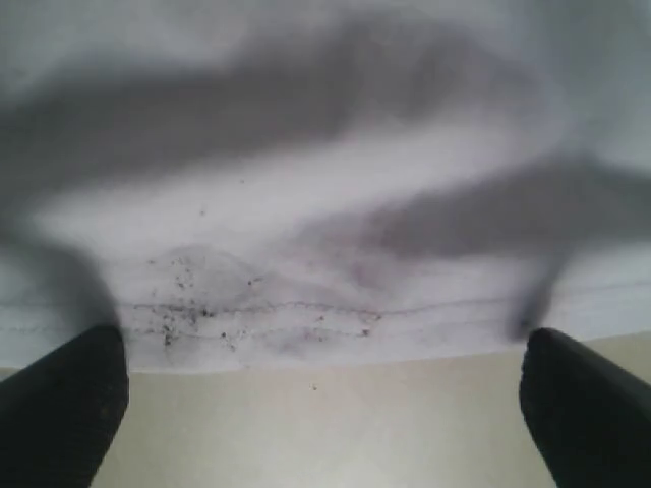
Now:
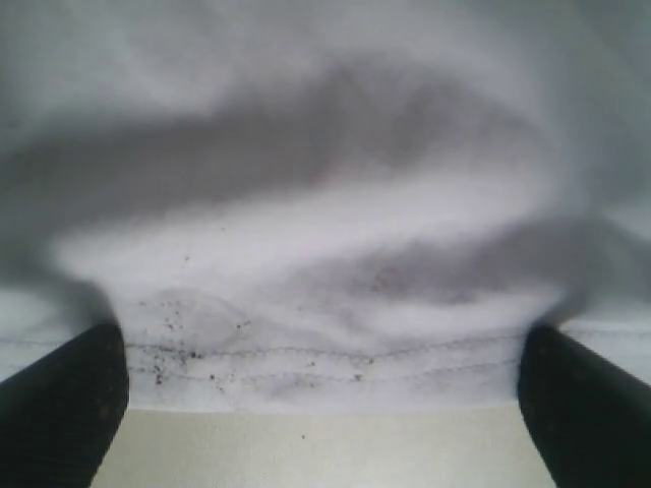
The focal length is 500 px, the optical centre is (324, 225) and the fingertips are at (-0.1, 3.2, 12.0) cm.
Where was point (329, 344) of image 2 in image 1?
[338, 299]
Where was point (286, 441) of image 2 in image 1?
[297, 390]
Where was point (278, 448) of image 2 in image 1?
[290, 398]
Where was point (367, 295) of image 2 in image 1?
[375, 250]
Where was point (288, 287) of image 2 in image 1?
[298, 242]
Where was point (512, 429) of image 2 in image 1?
[512, 369]
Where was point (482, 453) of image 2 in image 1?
[484, 392]
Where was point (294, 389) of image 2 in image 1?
[303, 343]
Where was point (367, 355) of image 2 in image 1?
[375, 311]
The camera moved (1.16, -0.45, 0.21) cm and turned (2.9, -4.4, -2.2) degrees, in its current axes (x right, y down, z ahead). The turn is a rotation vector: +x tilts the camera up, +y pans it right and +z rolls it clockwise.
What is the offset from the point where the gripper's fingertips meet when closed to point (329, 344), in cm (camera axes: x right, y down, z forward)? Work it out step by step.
In image 1: (338, 299)
Lens distortion: small
Corrected for the turn = (338, 299) rotated by (-2.9, 4.4, 2.2) degrees = (373, 327)
Disparity in x = 373 − 329 = 44 px
Pixels from centre = 373 − 324 = 49 px
Depth = (focal length × move right − pixels from centre × move ahead) ÷ disparity = (500 × 1.16 − 49 × 0.21) ÷ 44 = (580 − 10.29) ÷ 44 = 569.71 ÷ 44 = 12.9 cm
Right of the camera = (x − centre x) × depth ÷ focal length = (329 − 324) × 12.9 ÷ 500 = 0.1 cm
Down from the camera = (y − centre y) × depth ÷ focal length = (344 − 225) × 12.9 ÷ 500 = 3.1 cm
Offset = (right, down, depth) − fingertips = (0.1, 3.1, 12.9) − (-0.1, 3.2, 12.0) = (0.2, -0.1, 0.9) cm
Would the fingertips close on that exact spot? maybe
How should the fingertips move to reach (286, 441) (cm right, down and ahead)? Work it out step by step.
In image 1: (297, 390)
Lens distortion: small
Corrected for the turn = (297, 390) rotated by (-2.9, 4.4, 2.2) degrees = (328, 418)
Disparity in x = 328 − 286 = 42 px
Pixels from centre = 328 − 324 = 4 px
Depth = (focal length × move right − pixels from centre × move ahead) ÷ disparity = (500 × 1.16 − 4 × 0.21) ÷ 42 = (580 − 0.84) ÷ 42 = 579.16 ÷ 42 = 13.8 cm
Right of the camera = (x − centre x) × depth ÷ focal length = (286 − 324) × 13.8 ÷ 500 = -1.0 cm
Down from the camera = (y − centre y) × depth ÷ focal length = (441 − 225) × 13.8 ÷ 500 = 6.0 cm
Offset = (right, down, depth) − fingertips = (-1.0, 6.0, 13.8) − (-0.1, 3.2, 12.0) = (-0.9, 2.8, 1.8) cm
Would the fingertips close on that exact spot? no
